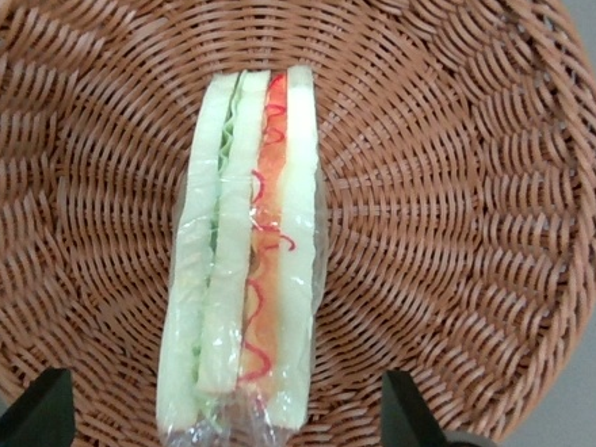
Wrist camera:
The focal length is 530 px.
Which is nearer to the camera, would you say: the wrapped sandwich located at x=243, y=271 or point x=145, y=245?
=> The wrapped sandwich located at x=243, y=271, by the look of it.
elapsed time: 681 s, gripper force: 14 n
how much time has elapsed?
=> 681 s
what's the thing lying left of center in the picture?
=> a wrapped sandwich
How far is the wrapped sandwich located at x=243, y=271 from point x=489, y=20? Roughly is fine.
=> Approximately 14 cm.
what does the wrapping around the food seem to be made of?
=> clear plastic
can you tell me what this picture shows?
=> a sandwich in clear plastic wrap lies in a round brown wicker basket, with dark gripper fingers showing at the bottom edge.
